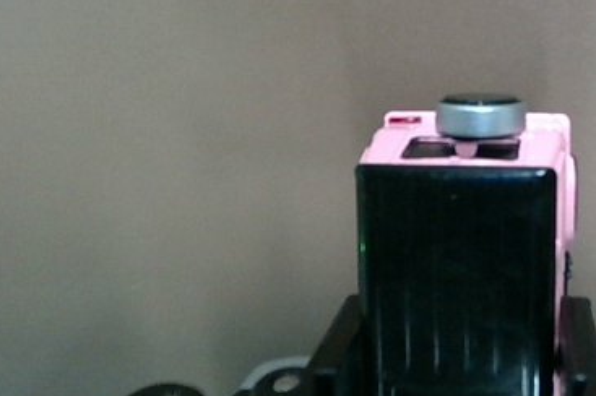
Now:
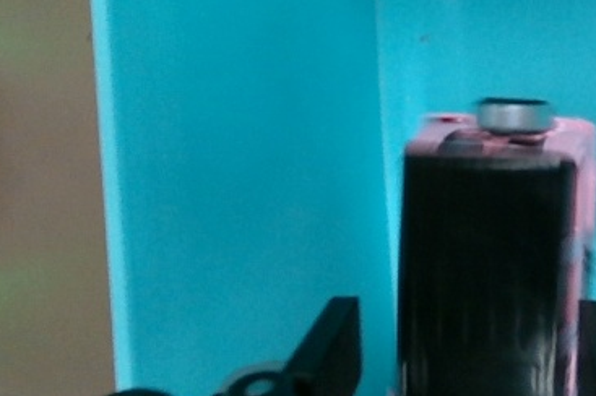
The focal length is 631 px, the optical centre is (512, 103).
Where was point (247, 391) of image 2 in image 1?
on the gripper
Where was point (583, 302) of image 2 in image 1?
on the gripper
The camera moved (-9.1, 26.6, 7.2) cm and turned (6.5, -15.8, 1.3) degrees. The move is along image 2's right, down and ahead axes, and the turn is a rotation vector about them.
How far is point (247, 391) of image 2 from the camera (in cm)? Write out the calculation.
In image 1: it moves with the camera, so can't triangulate
Depth by eye ≈ 11.3 cm
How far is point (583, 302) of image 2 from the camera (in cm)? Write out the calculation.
In image 1: it moves with the camera, so can't triangulate
Depth by eye ≈ 14.8 cm
